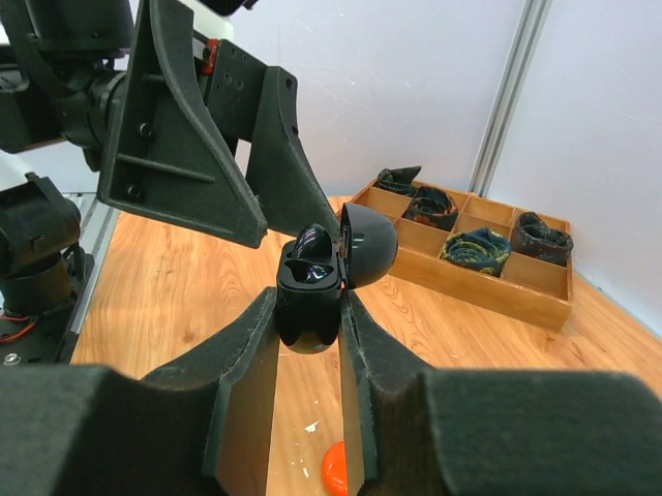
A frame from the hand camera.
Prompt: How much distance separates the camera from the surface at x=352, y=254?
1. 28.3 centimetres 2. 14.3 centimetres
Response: 2

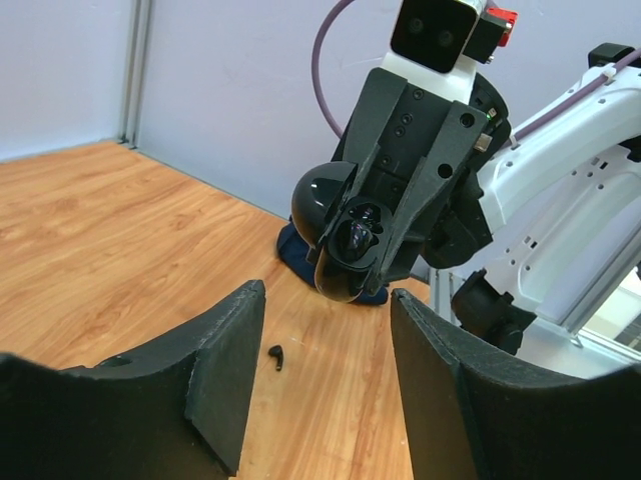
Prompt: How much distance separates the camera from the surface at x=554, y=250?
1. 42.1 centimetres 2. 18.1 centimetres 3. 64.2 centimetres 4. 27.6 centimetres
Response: 1

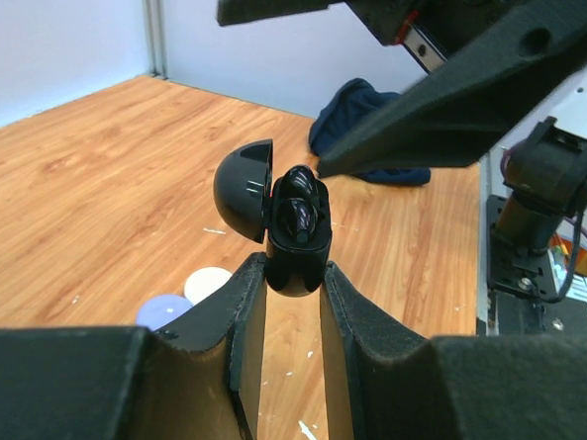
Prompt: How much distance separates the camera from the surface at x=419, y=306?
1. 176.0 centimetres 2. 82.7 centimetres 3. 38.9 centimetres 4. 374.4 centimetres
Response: 3

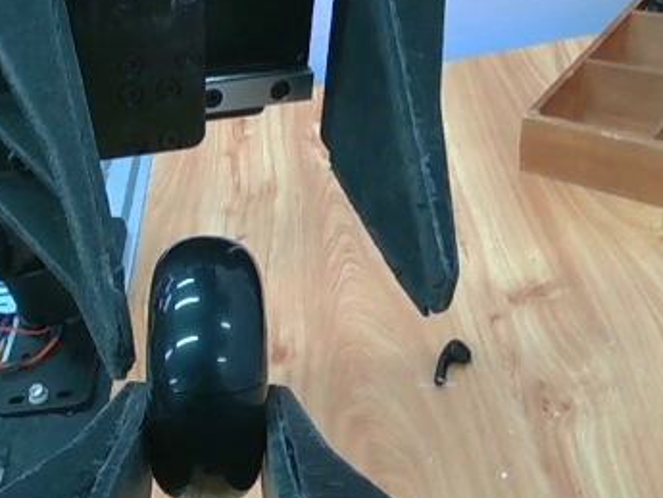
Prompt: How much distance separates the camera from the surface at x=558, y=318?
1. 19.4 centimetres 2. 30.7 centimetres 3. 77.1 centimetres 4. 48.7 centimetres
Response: 4

